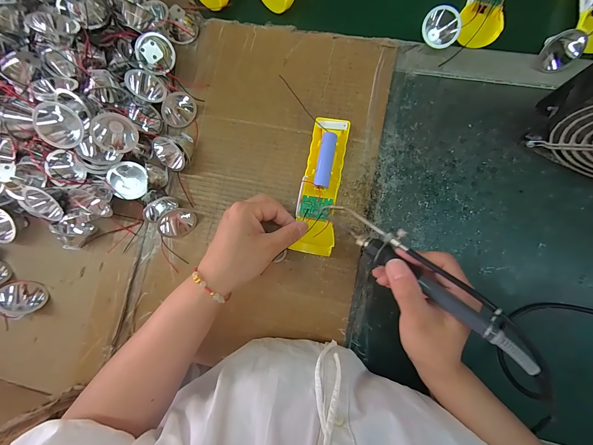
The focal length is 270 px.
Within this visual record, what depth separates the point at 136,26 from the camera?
307 millimetres

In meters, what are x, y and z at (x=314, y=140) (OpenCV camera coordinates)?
(0.021, -0.096, 0.320)

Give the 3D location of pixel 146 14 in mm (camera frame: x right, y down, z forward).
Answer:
(-167, -232, 304)

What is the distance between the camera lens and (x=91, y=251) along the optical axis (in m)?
0.336

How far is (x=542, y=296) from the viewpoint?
0.976 ft

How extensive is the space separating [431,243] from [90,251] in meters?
0.409

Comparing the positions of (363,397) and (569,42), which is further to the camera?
(569,42)

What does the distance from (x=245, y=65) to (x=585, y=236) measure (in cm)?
43.8

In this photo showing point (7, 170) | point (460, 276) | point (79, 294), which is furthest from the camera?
point (79, 294)

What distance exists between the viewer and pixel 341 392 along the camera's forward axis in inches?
8.77

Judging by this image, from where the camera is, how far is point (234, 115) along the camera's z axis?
0.351 meters

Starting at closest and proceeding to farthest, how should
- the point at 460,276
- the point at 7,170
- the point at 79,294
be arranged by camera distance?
the point at 460,276 < the point at 7,170 < the point at 79,294

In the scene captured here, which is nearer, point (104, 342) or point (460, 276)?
point (460, 276)

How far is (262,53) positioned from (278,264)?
270 millimetres

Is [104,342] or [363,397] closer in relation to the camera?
[363,397]

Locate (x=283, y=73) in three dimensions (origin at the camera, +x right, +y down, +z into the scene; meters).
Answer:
(-0.017, -0.190, 0.345)

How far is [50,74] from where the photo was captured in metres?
0.303

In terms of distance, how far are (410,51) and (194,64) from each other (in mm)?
273

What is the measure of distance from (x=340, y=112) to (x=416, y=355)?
0.900 ft

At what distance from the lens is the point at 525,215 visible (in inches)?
12.01

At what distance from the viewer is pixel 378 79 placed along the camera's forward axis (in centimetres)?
33.0

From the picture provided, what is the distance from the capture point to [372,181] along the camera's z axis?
0.328 metres

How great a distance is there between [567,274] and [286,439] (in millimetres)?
330
